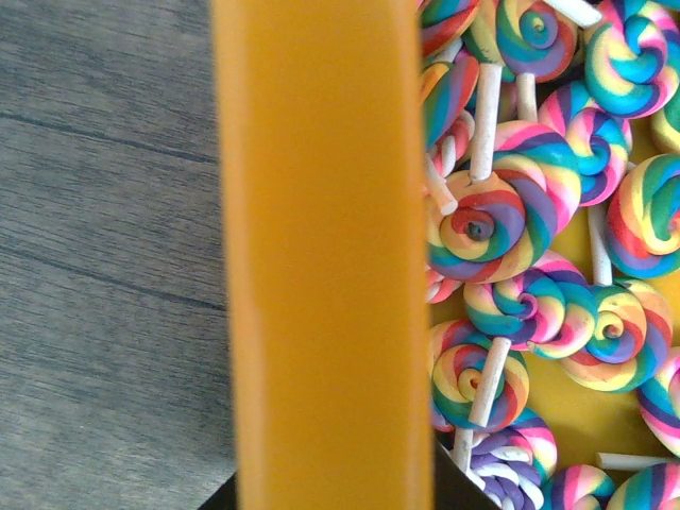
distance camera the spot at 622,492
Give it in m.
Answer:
0.092 m
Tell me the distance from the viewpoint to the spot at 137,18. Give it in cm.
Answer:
9.2 cm
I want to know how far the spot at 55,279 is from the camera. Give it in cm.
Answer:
9.3 cm
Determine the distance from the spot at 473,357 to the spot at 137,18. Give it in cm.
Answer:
10.5 cm
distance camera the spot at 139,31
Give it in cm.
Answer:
9.2 cm
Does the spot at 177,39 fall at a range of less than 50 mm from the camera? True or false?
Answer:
false
